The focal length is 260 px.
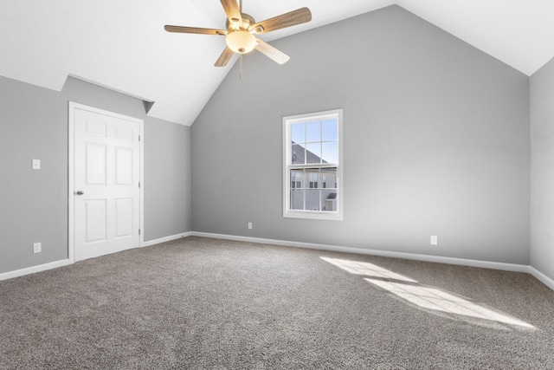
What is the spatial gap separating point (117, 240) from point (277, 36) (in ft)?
14.0

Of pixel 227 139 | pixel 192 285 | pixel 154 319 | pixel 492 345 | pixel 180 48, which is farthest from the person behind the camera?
pixel 227 139

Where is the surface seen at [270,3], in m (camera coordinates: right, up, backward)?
(-0.09, 2.50, -3.63)

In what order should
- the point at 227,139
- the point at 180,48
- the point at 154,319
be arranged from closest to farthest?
the point at 154,319 < the point at 180,48 < the point at 227,139

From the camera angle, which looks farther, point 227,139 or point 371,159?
point 227,139

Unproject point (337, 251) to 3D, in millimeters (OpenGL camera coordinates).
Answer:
(933, -1034, -4074)

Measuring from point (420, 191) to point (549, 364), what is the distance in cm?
231

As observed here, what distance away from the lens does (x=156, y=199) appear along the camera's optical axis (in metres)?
4.79

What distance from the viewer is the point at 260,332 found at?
1.85 m

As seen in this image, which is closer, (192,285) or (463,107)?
(192,285)

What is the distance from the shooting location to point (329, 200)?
430cm

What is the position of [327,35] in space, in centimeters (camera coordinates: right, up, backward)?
(80, 235, -415)

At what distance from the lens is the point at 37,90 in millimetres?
3197

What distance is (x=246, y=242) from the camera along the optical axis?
15.7 feet

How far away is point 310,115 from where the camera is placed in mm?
4301

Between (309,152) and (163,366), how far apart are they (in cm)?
359

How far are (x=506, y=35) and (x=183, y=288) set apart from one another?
4.26 meters

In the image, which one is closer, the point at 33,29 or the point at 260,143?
the point at 33,29

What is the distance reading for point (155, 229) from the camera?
477 centimetres

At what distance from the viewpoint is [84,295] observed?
2.51 meters

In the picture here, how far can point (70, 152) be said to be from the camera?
353cm

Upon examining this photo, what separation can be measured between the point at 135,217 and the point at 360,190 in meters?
3.71

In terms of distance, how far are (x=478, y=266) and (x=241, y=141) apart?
399cm
